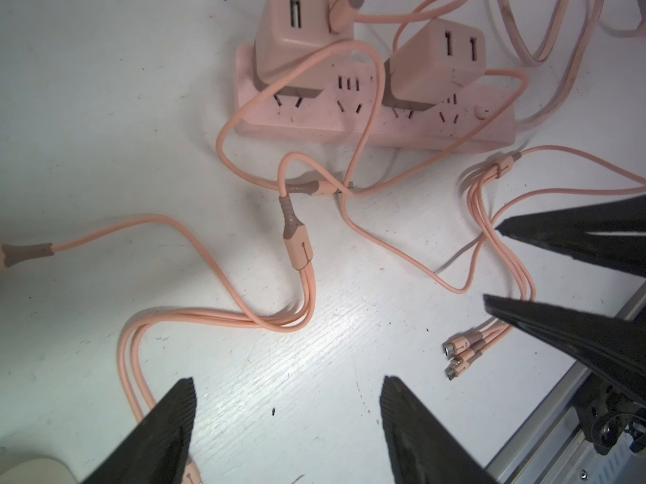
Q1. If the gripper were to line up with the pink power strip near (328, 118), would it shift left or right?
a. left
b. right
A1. b

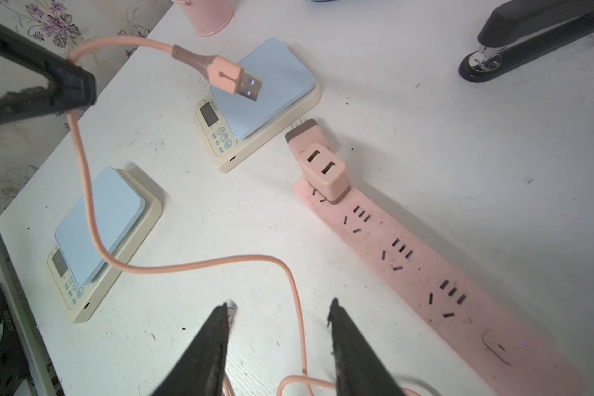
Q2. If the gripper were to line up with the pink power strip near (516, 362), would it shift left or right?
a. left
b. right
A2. b

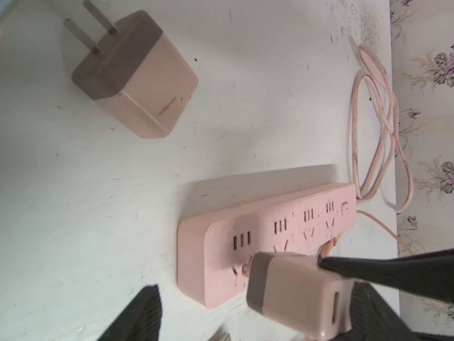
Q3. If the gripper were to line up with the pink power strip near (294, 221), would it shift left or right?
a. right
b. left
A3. a

